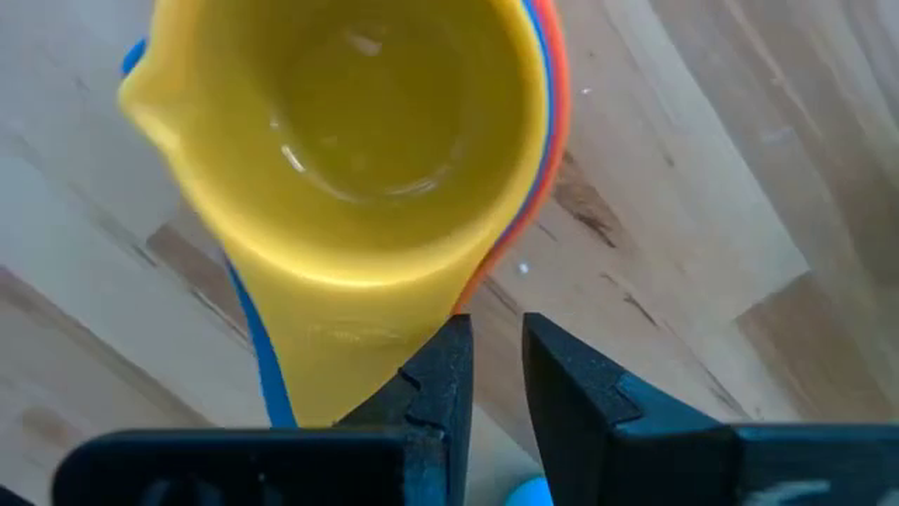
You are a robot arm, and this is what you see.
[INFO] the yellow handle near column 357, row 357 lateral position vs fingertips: 34 mm to the left
